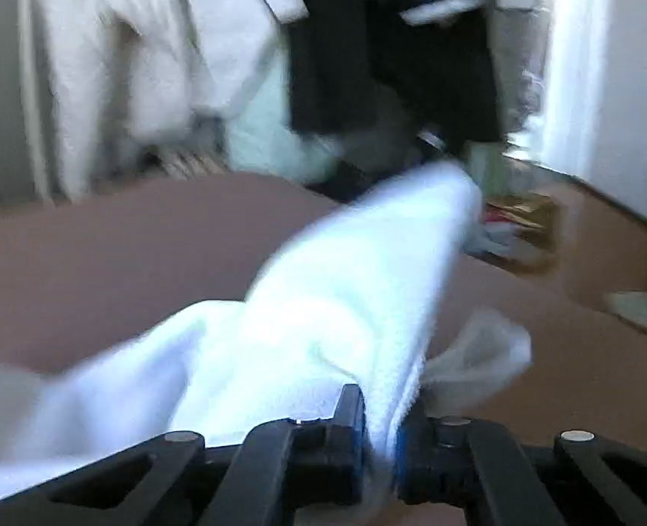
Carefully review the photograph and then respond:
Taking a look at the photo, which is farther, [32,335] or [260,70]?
[260,70]

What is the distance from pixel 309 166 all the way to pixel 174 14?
452mm

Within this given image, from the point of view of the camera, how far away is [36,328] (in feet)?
1.308

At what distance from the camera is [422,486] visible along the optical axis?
86 millimetres

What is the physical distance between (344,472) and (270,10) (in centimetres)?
112.8

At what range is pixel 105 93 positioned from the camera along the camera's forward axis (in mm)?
994

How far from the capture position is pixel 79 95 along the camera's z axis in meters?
0.972

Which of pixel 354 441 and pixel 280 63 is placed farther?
pixel 280 63

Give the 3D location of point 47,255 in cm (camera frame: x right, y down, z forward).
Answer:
(-27.8, -0.7, 51.3)

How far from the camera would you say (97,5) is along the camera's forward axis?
91.6cm

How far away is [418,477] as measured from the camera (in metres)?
0.086

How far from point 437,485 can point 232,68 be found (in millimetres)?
1125

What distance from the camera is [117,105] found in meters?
1.038

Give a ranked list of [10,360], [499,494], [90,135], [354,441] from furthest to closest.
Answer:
[90,135], [10,360], [354,441], [499,494]

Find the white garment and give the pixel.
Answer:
[344, 290]

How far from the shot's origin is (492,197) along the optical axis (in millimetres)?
2017

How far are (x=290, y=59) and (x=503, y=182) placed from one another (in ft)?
3.979

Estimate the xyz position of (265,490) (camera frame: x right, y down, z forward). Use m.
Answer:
(-0.008, 0.031, 0.071)
